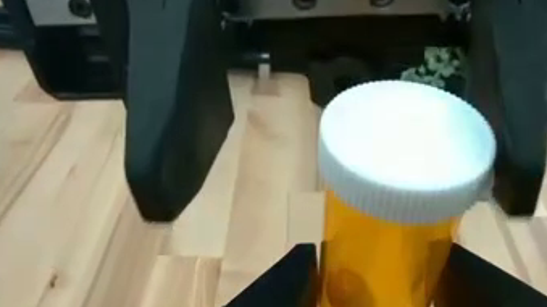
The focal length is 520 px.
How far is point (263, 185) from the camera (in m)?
0.437
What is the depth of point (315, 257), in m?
0.098
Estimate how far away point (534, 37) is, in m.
0.093
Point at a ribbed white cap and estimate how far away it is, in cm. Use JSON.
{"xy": [405, 139], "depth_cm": 7.7}
